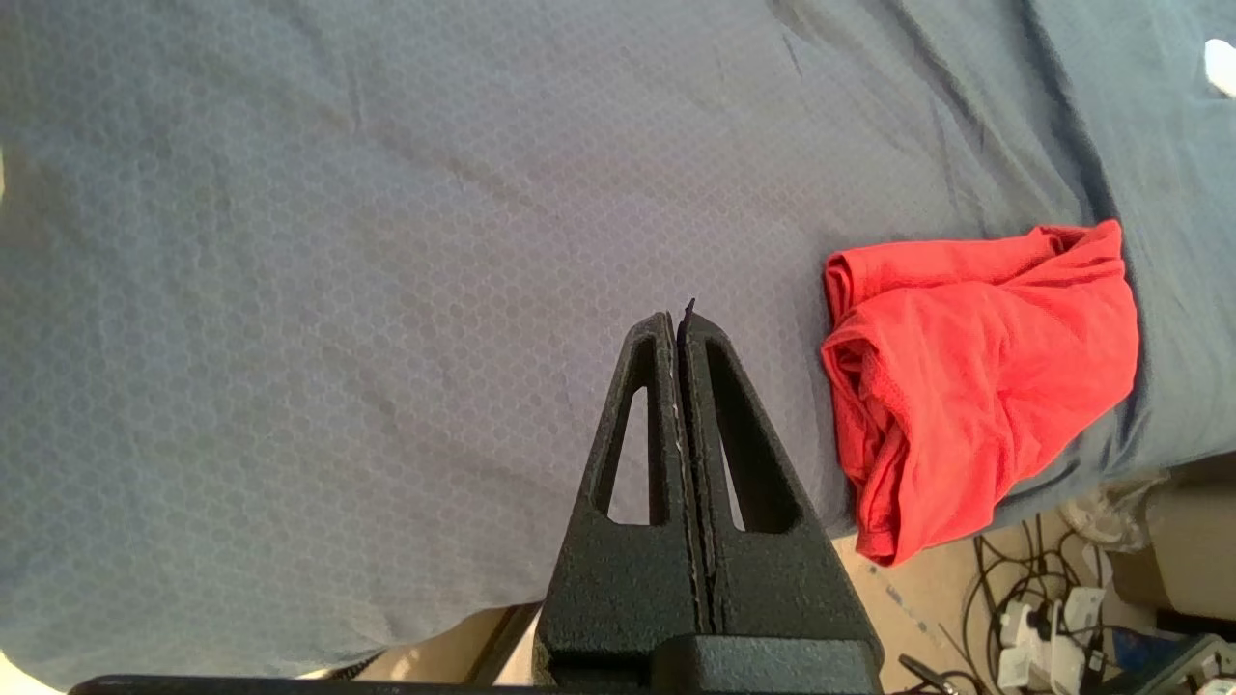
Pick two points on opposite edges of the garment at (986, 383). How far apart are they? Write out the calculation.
Real size ≈ 16.3 cm
Edges: (962, 240), (1006, 495)
Size in the image = √((1006 − 962)² + (495 − 240)²) = 259 px
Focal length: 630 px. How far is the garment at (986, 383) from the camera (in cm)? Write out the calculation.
Depth = focal length × real size ÷ size in the image = 630 × 16.3 ÷ 259 = 39.6 cm
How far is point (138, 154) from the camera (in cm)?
21.5
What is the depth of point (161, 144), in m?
0.218
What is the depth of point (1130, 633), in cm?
114.8
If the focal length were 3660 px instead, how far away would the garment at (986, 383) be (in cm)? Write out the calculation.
Depth = focal length × real size ÷ size in the image = 3660 × 16.3 ÷ 259 = 230.3 cm
